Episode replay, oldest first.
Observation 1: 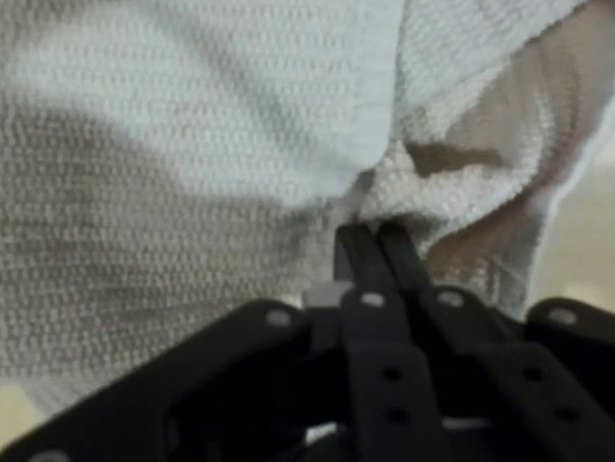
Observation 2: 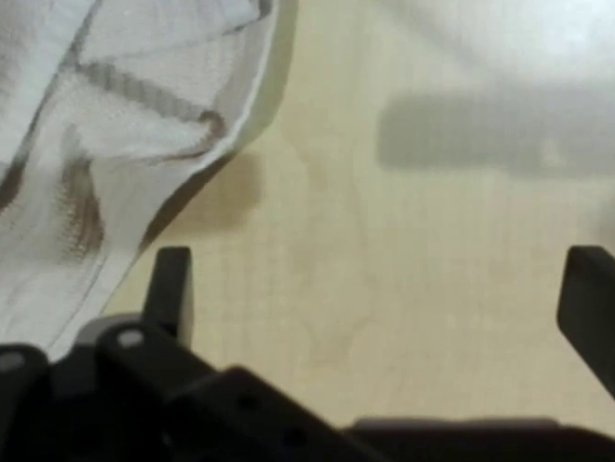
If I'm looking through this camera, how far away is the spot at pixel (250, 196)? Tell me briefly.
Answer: Approximately 0.272 m.
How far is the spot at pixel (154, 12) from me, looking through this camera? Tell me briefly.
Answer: Estimated at 0.245 m.
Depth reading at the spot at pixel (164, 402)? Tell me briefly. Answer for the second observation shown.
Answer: 0.095 m.
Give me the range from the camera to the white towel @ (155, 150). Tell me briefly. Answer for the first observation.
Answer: About 0.160 m from the camera.
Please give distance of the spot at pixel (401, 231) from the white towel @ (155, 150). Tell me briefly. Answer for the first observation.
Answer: approx 0.061 m
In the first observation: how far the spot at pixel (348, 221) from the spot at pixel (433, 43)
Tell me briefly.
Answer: It comes to 0.048 m.
